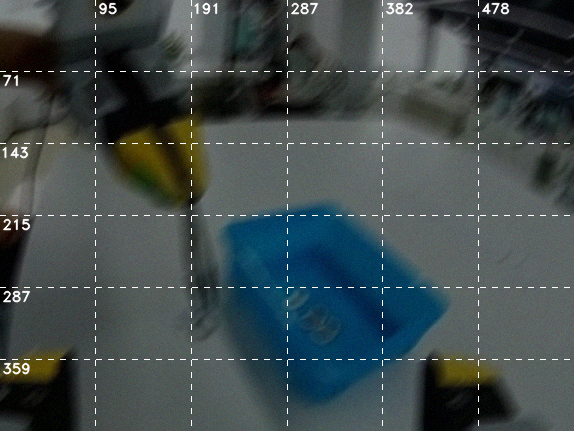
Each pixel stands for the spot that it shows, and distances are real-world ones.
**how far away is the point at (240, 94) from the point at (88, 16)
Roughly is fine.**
~233 cm

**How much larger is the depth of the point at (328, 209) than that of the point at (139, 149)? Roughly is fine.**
~18 cm

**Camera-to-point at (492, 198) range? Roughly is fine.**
~56 cm

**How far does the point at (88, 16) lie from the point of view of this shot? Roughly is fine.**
~13 cm

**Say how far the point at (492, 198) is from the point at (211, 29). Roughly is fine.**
~424 cm

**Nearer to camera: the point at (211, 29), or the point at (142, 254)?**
The point at (142, 254)

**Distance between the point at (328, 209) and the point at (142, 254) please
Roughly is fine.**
~20 cm

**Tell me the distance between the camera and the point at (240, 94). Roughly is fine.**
~228 cm

